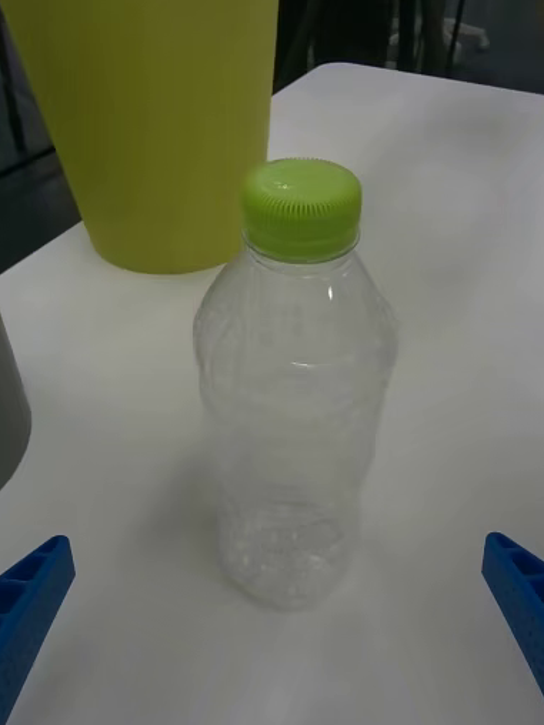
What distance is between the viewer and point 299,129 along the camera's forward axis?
70.3 cm

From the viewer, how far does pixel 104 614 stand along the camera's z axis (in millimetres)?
266

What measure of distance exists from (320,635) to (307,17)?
1.382m

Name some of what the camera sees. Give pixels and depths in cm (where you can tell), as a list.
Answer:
- clear plastic bottle (297, 390)
- green bin (140, 89): 36.4 cm

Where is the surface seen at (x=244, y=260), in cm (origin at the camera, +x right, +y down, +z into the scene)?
(-0.8, -2.8, 15.9)

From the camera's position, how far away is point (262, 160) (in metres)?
0.462

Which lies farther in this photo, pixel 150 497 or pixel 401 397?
pixel 401 397

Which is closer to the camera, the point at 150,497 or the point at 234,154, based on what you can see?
the point at 150,497

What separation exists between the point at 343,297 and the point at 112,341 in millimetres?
290

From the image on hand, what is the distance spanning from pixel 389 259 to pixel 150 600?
341 millimetres

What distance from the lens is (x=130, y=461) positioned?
1.092 feet

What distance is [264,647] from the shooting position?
0.832 ft

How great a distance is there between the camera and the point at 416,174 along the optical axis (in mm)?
612

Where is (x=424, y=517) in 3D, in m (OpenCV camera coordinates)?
(0.084, 0.085, 0.303)

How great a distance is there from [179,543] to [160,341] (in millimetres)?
165

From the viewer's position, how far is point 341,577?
278 mm

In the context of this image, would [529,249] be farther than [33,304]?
Yes

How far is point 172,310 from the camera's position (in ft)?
1.440
